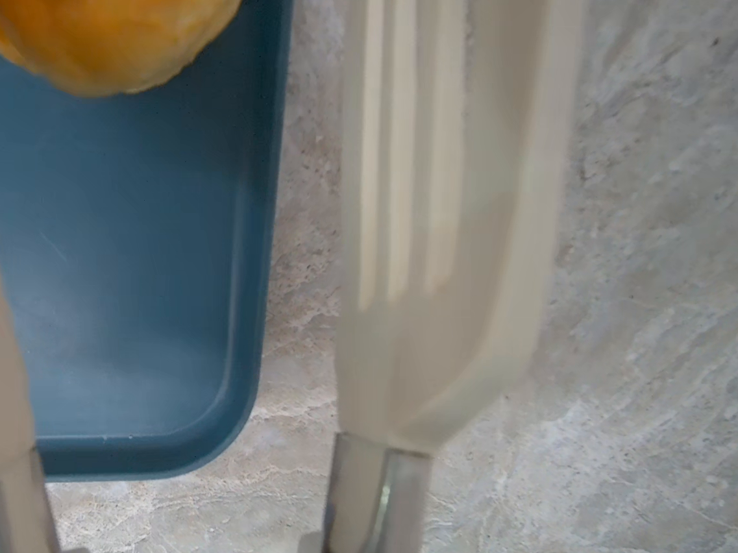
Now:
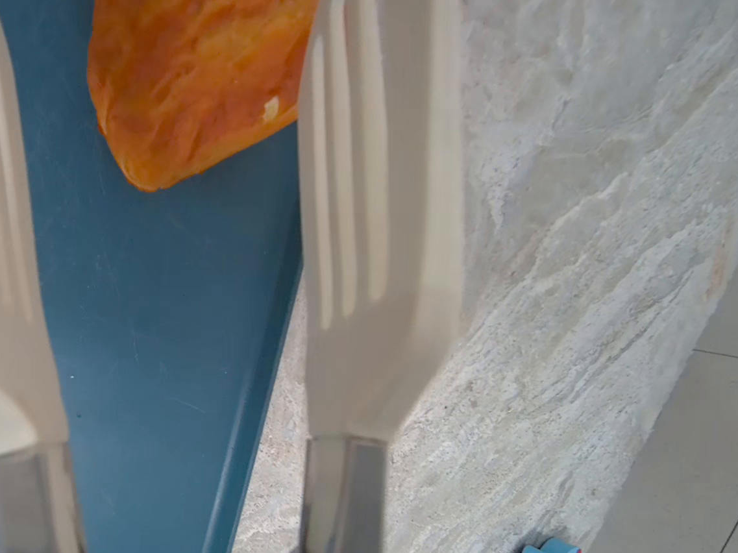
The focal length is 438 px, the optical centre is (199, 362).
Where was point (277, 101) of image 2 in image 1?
out of view
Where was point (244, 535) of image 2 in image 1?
[298, 321]
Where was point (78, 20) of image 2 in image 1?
out of view
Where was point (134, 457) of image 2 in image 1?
[81, 177]
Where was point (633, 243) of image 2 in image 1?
out of view
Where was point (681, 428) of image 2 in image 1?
out of view
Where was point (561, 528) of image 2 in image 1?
out of view
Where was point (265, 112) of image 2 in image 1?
out of view
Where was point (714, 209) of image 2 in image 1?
out of view
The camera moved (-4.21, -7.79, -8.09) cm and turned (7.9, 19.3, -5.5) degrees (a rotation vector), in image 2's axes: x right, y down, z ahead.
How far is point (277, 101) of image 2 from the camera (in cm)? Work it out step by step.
Same point in image 1: out of view, so can't triangulate
Estimated depth ≈ 15.4 cm
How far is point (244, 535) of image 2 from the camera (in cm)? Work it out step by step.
Same point in image 1: (298, 321)
Lens distortion: small, but non-square pixels can throw off triangulation
Estimated depth ≈ 23.6 cm
